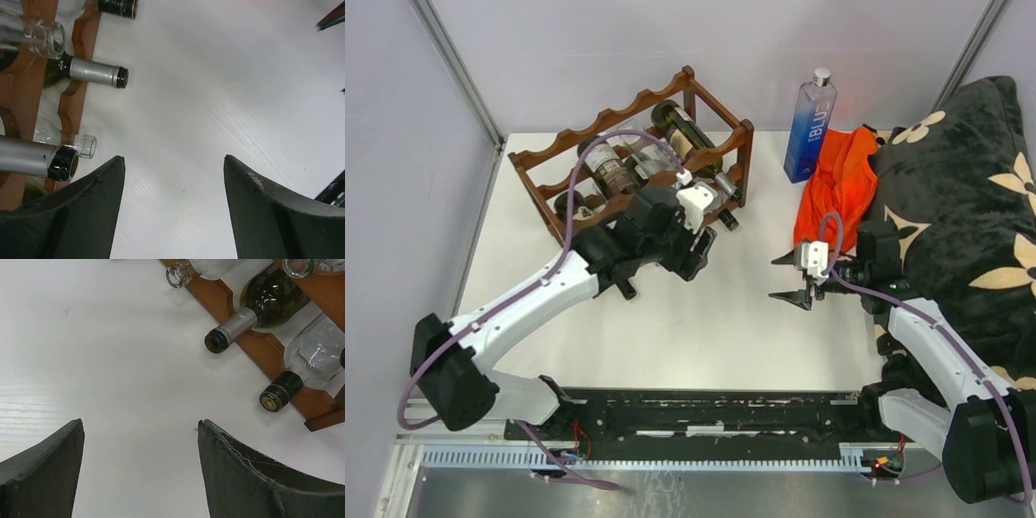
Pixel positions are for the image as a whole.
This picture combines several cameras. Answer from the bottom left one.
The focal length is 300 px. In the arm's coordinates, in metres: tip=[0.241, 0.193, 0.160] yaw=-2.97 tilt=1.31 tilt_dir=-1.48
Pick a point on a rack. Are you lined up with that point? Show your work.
Rack: pixel (333, 296)
Going straight down, the gripper lands at: (92, 470)
Gap right in the image ~ 0.195 m
Gap up in the image ~ 0.150 m
Image right, in the arm's axes = (cos(yaw), sin(yaw)) = (cos(-2.97), sin(-2.97)) = (-0.985, -0.171)
Image up, in the arm's axes = (-sin(yaw), cos(yaw)) = (0.171, -0.985)
Move = gap right * image right + gap up * image up = 0.195 * (-0.985, -0.171) + 0.150 * (0.171, -0.985) = (-0.166, -0.181) m
Goal = tip + move = (0.241, 0.193) + (-0.166, -0.181) = (0.075, 0.012) m
Distance to move = sqrt((-0.166)**2 + (-0.181)**2) = 0.246 m
Lined up (within 0.02 m)? 0.246 >= 0.02, so no
